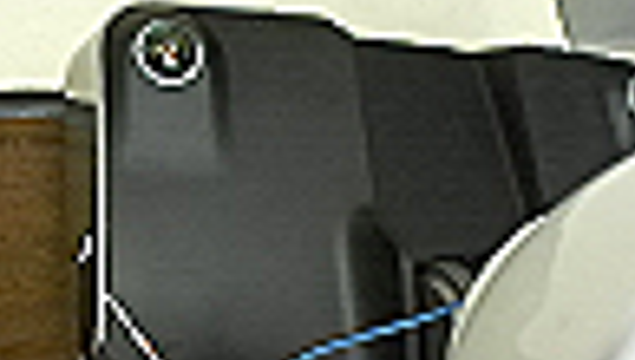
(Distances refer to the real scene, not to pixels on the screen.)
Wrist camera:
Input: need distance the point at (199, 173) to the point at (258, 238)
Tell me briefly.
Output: roughly 0.070 m
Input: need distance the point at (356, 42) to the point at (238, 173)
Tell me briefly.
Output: roughly 0.210 m
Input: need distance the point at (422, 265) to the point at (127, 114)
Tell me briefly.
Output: roughly 0.257 m
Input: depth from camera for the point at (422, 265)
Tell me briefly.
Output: Estimated at 0.453 m.
